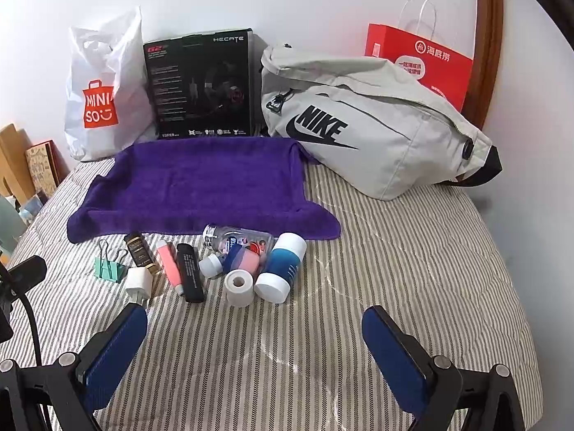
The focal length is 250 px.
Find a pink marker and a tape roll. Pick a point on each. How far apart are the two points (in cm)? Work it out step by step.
Pink marker: pixel (164, 251), depth ≈ 30.3 cm
Tape roll: pixel (239, 283), depth ≈ 25.9 cm
Offset in the image plane ≈ 10.2 cm
Depth offset = 30.3 - 25.9 = 4.4 cm
Distance = √(offset in the image plane² + depth offset²) = √(10.2² + 4.4²) = 11.1 cm
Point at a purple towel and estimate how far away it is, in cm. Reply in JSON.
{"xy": [178, 186], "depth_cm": 40.0}
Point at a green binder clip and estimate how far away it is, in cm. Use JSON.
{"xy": [107, 269], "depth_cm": 28.3}
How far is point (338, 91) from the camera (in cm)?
35.4
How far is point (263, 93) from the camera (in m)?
0.453
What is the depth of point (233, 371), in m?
0.213
